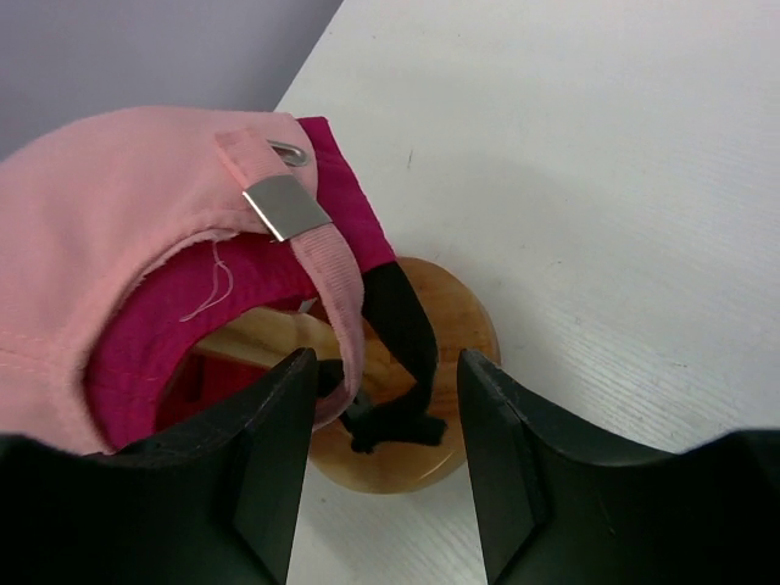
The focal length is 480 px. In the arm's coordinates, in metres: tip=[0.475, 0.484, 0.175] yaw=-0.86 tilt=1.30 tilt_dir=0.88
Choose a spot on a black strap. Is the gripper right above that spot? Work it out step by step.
Black strap: pixel (394, 311)
Spot straight below the gripper: (378, 351)
Gap right in the image ≈ 0.005 m
Gap up in the image ≈ 0.012 m
Image right, in the arm's axes = (cos(yaw), sin(yaw)) = (cos(-0.86), sin(-0.86)) = (0.652, -0.758)
Image up, in the arm's axes = (-sin(yaw), cos(yaw)) = (0.758, 0.652)
Move = gap right · image right + gap up · image up = 0.005 · (0.652, -0.758) + 0.012 · (0.758, 0.652) = (0.012, 0.004) m
Target = tip + move = (0.475, 0.484) + (0.012, 0.004) = (0.487, 0.488) m
Length of the move = √(0.012² + 0.004²) = 0.013 m
Lined up (within 0.02 m)? 0.013 < 0.02, so yes
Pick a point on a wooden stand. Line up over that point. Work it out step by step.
Wooden stand: pixel (399, 468)
Spot straight below the gripper: (378, 351)
Gap right in the image ≈ -0.074 m, ignoring height (the point only appears right of the landing spot because of the viewpoint)
Gap up in the image ≈ -0.030 m
Image right, in the arm's axes = (cos(yaw), sin(yaw)) = (cos(-0.86), sin(-0.86)) = (0.652, -0.758)
Image up, in the arm's axes = (-sin(yaw), cos(yaw)) = (0.758, 0.652)
Move = gap right · image right + gap up · image up = -0.074 · (0.652, -0.758) + (-0.030) · (0.758, 0.652) = (-0.071, 0.037) m
Target = tip + move = (0.475, 0.484) + (-0.071, 0.037) = (0.404, 0.521) m
Length of the move = √((-0.071)² + 0.037²) = 0.080 m
Lined up before moving (within 0.02 m)? 0.080 ≥ 0.02, so no
